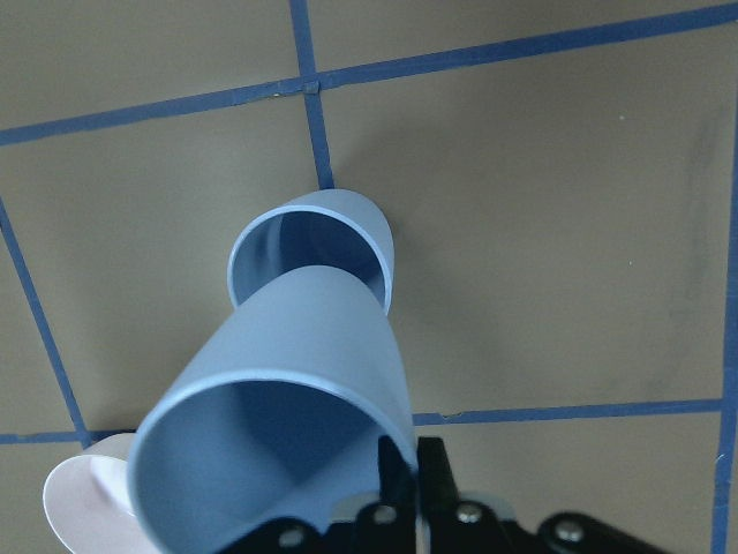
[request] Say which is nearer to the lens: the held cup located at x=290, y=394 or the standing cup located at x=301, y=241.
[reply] The held cup.
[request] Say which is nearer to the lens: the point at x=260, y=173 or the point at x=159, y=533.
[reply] The point at x=159, y=533.
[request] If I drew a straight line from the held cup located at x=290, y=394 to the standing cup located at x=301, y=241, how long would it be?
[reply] 5.6 inches.
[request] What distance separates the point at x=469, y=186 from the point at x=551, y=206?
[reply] 2.0 inches.
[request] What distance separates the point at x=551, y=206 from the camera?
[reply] 12.9 inches.
